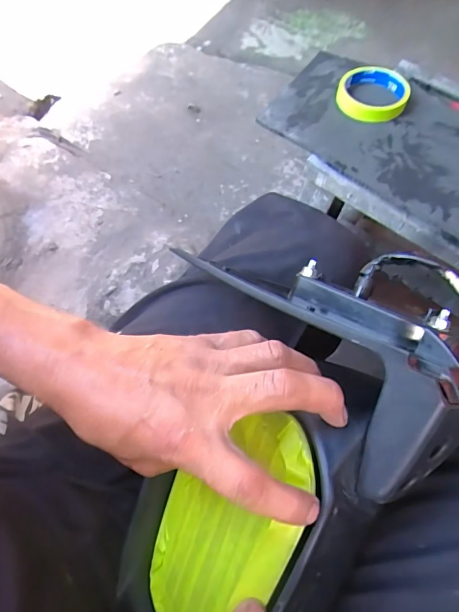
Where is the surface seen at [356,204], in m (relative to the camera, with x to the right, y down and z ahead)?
(0.153, -0.123, 0.489)

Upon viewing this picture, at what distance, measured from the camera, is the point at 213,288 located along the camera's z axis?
35.8 cm

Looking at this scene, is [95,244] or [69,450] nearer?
[69,450]

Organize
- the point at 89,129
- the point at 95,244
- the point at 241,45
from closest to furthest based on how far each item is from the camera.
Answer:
1. the point at 95,244
2. the point at 89,129
3. the point at 241,45

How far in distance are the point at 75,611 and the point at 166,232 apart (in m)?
0.70

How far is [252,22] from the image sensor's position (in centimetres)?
121.3

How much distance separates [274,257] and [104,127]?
83.1 cm

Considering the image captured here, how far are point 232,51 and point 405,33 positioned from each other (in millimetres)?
477

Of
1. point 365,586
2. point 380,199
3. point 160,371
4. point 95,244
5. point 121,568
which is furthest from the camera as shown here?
point 95,244

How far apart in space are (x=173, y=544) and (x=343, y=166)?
425mm

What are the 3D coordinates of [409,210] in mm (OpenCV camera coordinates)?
(199, -105, 444)

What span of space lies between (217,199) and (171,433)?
0.74 metres

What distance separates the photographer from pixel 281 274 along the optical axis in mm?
351

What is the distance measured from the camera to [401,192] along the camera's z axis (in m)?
0.45

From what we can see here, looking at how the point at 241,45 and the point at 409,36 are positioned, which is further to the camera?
the point at 241,45

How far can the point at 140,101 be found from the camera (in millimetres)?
1043

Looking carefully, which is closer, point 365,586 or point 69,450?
point 365,586

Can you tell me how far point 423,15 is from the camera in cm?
105.2

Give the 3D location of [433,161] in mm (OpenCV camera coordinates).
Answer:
(249, -177, 493)

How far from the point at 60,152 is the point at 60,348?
87.5 cm

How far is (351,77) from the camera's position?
21.22 inches

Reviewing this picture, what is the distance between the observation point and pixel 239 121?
0.98m

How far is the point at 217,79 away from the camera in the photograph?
1053 millimetres
